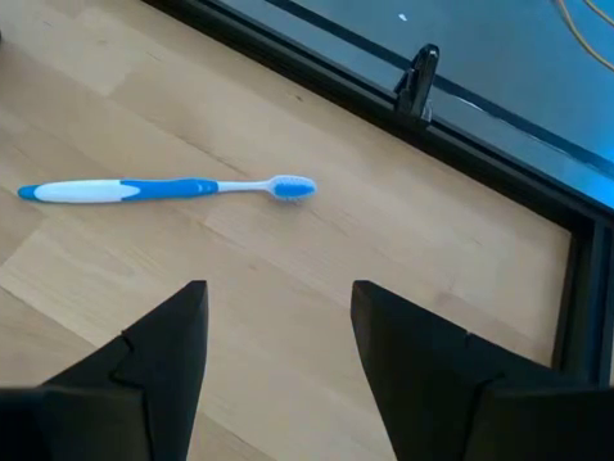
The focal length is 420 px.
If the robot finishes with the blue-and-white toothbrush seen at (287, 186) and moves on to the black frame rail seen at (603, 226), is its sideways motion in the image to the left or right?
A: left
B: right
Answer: B
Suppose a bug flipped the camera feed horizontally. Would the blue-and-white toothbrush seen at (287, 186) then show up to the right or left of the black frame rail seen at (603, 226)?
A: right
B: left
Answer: A
